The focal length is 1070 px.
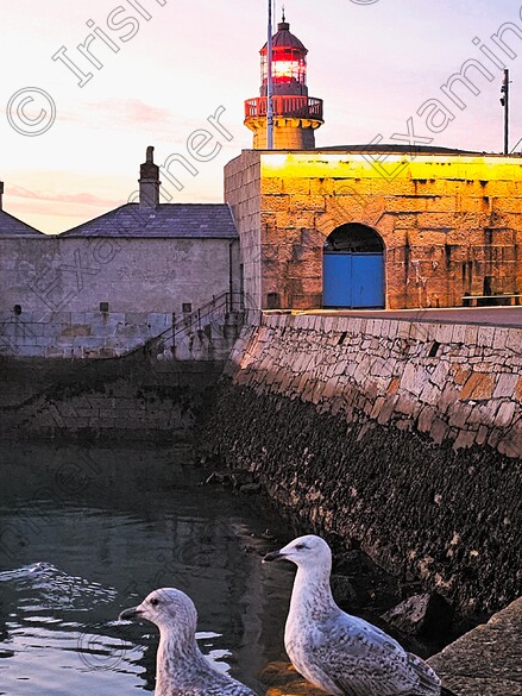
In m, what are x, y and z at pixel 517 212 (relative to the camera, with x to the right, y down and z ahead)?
(6.63, -3.50, 27.72)

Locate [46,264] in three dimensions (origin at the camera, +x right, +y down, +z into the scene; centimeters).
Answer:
(-579, -225, 2893)

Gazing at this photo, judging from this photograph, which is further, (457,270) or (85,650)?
(457,270)

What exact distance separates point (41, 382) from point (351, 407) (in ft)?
41.3

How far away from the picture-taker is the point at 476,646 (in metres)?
5.48

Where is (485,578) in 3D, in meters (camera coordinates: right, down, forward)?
(2.19, 2.25, 10.40)

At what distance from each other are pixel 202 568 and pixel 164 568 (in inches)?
20.5

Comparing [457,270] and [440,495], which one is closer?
[440,495]

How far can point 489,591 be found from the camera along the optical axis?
1021cm

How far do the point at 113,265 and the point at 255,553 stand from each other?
15.5 meters

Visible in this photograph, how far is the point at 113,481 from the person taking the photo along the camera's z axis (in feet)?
70.1

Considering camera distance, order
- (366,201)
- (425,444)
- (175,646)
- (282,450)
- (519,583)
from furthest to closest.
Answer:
(366,201)
(282,450)
(425,444)
(519,583)
(175,646)

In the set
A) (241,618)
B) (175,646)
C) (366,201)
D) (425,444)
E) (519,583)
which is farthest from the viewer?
(366,201)

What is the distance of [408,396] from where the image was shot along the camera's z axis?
1596cm

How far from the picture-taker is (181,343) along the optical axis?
28.5 meters

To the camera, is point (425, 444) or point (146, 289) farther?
point (146, 289)

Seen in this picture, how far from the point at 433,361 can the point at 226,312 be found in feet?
44.8

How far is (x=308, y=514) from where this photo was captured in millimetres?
16630

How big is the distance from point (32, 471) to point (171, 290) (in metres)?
7.90

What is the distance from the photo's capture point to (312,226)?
26.9 m

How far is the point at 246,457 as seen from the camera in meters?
21.6

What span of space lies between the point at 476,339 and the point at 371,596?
410 cm

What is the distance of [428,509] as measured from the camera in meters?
12.9
